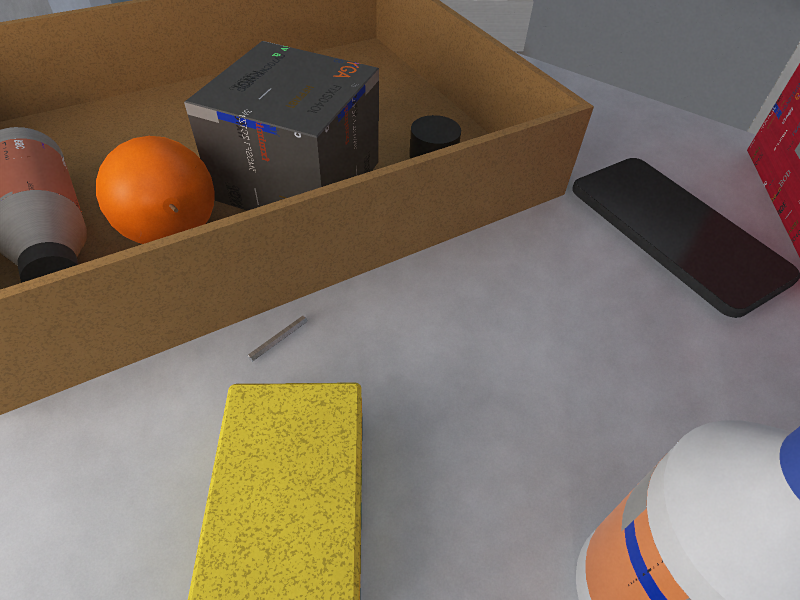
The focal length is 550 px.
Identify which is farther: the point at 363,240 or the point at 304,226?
the point at 363,240

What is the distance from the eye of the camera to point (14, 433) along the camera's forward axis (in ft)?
0.929

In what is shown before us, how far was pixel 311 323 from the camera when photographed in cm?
33.6

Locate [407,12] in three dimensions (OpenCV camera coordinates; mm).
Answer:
(7, -270, 514)

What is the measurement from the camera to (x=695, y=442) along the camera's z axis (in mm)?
179

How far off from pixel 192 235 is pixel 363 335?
4.46 inches

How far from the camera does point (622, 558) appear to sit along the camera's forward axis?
0.655 ft

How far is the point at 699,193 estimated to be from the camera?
1.425ft

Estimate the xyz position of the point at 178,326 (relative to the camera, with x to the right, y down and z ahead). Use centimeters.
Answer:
(-12.6, 1.5, 31.2)

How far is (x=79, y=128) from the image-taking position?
0.455 metres

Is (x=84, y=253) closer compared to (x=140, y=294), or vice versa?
(x=140, y=294)

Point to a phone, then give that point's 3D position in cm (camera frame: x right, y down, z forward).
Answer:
[687, 237], at (20.3, -4.4, 38.8)

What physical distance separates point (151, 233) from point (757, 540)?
32.9 centimetres

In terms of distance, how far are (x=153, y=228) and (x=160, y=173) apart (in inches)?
1.33

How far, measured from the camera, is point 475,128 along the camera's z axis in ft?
1.565

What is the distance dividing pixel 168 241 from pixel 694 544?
0.823 feet

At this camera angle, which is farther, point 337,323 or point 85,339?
point 337,323

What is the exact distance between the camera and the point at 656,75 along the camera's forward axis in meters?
2.196
